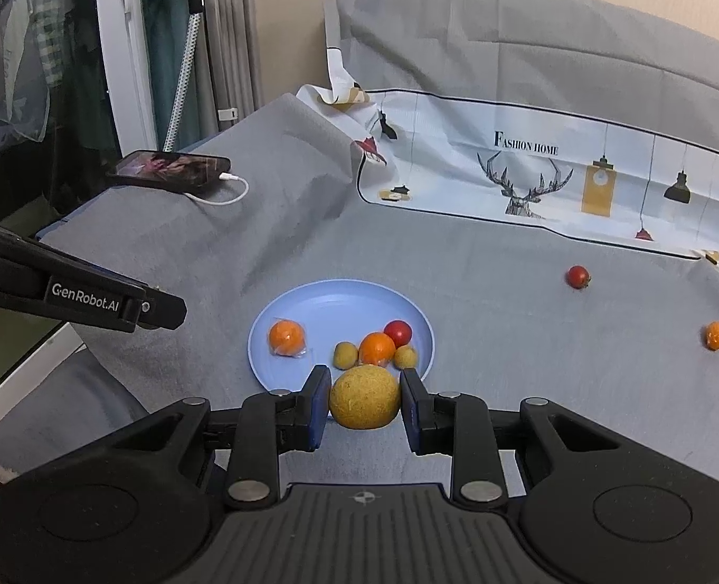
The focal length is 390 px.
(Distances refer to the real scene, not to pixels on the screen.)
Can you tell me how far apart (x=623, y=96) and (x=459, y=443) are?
28.74 inches

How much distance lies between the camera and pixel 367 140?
26.14 inches

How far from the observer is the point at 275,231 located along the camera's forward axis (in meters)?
0.493

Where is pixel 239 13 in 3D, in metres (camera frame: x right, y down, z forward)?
(-0.334, -0.764, 0.854)

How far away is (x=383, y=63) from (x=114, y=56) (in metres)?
0.785

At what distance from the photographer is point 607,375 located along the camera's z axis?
382mm

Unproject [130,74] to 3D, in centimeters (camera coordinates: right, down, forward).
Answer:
(-65.9, -61.5, 86.2)

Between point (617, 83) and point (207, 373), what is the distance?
30.19 inches

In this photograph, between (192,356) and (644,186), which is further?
(644,186)

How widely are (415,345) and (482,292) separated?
0.143m

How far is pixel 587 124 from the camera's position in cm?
57.5

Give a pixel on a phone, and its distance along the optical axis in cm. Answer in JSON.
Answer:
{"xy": [169, 169], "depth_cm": 41.7}

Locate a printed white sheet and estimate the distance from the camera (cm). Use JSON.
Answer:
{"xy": [554, 178], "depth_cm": 65.1}

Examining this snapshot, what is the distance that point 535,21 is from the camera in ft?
1.763

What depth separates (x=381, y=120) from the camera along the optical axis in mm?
707

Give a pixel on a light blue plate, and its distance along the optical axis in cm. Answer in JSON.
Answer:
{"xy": [337, 305], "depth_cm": 47.1}

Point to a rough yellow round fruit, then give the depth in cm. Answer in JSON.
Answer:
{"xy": [365, 398], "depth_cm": 12.6}

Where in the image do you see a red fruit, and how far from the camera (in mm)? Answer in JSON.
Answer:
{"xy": [578, 277], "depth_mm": 492}

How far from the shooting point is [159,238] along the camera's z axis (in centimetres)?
36.5

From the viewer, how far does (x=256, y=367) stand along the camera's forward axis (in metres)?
0.381

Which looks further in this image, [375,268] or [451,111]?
[451,111]

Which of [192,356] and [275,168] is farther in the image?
[275,168]
